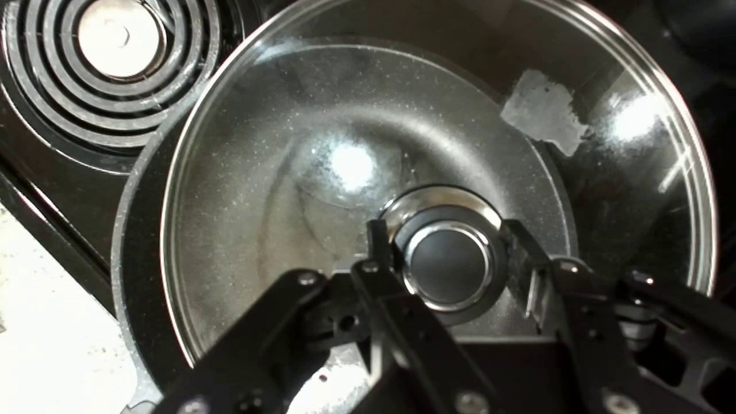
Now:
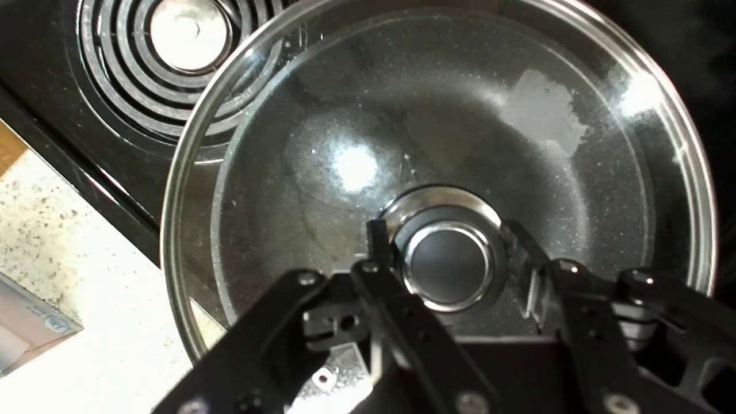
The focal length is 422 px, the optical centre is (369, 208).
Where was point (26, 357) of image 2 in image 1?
out of view
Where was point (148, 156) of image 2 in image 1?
[71, 162]
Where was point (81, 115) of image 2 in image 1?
[4, 115]
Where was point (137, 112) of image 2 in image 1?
[59, 117]
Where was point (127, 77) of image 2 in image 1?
[51, 79]
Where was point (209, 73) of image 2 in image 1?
[140, 81]
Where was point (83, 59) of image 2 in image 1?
[7, 58]
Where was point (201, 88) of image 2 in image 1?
[128, 97]
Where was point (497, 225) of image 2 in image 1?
moved
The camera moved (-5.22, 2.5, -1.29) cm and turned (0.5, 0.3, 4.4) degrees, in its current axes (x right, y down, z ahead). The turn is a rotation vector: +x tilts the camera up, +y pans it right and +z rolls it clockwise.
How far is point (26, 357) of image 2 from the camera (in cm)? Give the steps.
Same point in image 1: out of view, so can't triangulate
Depth ≈ 31.0 cm
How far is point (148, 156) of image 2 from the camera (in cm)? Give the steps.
Same point in image 1: (71, 162)
Lens distortion: small
Without the rotation = (71, 162) rotated by (-0.5, -0.3, -4.4) degrees = (65, 189)
Shift in x = 65 - 148 = -83 px
Pixels from centre = 65 - 369 = -304 px
Depth = (focal length · move right - pixels from centre · move ahead) / shift = (422 · (-5.22) - (-304) · (-1.29)) / (-83) = (-2202.84 - 392.16) / (-83) = -2595 / (-83) = 31.3 cm
